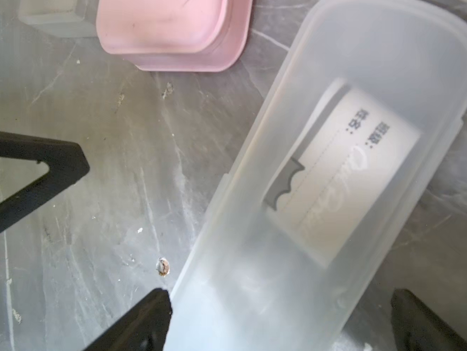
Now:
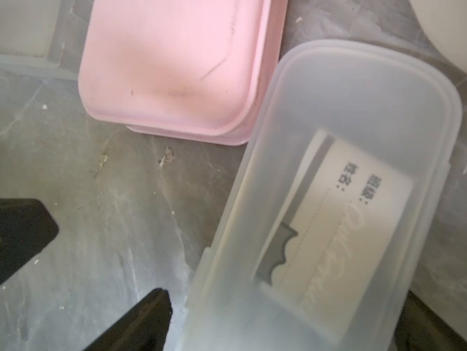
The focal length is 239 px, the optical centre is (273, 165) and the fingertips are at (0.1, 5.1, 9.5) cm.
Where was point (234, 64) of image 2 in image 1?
out of view
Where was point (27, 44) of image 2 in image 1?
[60, 2]
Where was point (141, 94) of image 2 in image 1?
[140, 25]
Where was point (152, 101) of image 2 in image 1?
[147, 29]
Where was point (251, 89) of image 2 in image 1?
[222, 9]
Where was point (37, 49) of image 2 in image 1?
[67, 5]
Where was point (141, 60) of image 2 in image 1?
out of view
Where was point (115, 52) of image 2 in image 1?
out of view
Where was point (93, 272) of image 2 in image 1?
[115, 188]
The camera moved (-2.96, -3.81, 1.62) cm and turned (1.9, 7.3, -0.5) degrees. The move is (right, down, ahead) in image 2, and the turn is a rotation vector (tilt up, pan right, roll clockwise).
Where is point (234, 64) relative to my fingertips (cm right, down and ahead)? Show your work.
Same point in image 1: out of view, so can't triangulate
Depth ≈ 10.0 cm
Right of the camera ≈ -1.7 cm
Down from the camera ≈ -3.9 cm
Offset = (right, down, depth) - fingertips = (-1.7, -3.9, 10.0) - (0.1, 5.1, 9.5) = (-1.8, -9.0, 0.5) cm
Is that point where the fingertips would close? no
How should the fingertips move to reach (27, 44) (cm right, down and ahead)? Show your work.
Same point in image 1: (60, 2)
Lens distortion: small, but non-square pixels can throw off triangulation
Depth ≈ 13.0 cm
Right of the camera ≈ -13.5 cm
Down from the camera ≈ -6.2 cm
Offset = (right, down, depth) - fingertips = (-13.5, -6.2, 13.0) - (0.1, 5.1, 9.5) = (-13.6, -11.3, 3.5) cm
Is that point where the fingertips would close? no
